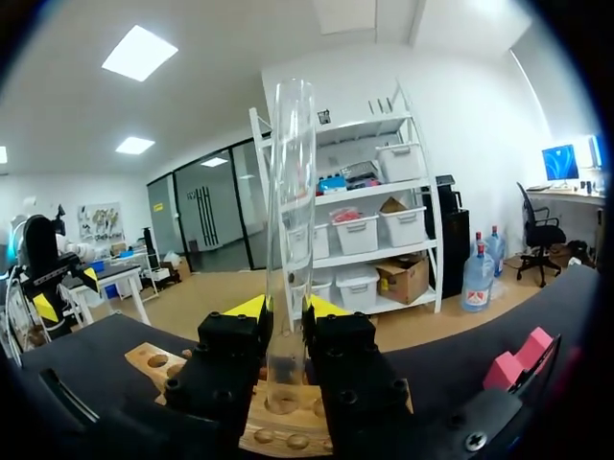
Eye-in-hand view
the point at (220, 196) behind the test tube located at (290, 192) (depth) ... 340 cm
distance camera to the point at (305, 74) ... 165 cm
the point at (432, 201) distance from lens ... 111 cm
